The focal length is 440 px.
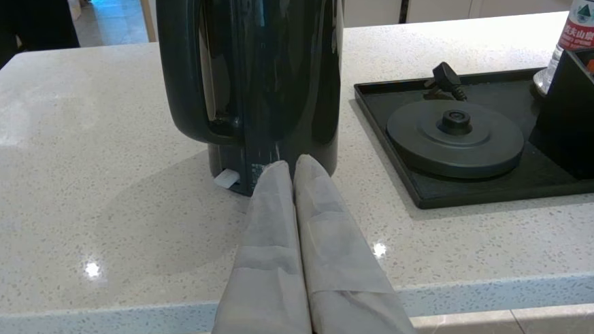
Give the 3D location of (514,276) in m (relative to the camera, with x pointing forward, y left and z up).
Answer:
(0.360, -0.168, -0.086)

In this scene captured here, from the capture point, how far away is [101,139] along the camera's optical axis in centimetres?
53.0

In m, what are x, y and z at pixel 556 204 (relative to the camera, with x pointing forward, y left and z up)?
(0.435, -0.239, -0.036)

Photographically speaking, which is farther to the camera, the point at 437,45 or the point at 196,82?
the point at 437,45

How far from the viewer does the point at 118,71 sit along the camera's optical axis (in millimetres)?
699

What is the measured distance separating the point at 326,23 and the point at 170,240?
0.225 metres

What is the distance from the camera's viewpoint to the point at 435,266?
36.6cm

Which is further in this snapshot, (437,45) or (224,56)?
(437,45)

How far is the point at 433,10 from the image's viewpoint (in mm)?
1969

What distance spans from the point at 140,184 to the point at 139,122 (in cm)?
13.7

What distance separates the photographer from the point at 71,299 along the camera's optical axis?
1.093 feet

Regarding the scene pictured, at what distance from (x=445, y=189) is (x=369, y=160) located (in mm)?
86

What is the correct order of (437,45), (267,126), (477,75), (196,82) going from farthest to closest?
(437,45) → (477,75) → (267,126) → (196,82)

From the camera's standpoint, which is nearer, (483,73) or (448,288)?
(448,288)

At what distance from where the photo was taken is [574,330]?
129.7cm

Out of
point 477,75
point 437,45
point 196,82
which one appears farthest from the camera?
point 437,45

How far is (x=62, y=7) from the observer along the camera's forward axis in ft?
4.935

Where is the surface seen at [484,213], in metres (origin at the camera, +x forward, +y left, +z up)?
(0.424, -0.170, -0.043)

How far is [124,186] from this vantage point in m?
0.451

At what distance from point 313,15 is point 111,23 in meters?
4.062

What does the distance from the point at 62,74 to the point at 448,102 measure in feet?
1.897

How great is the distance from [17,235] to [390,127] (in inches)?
15.78

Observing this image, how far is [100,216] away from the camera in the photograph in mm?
413
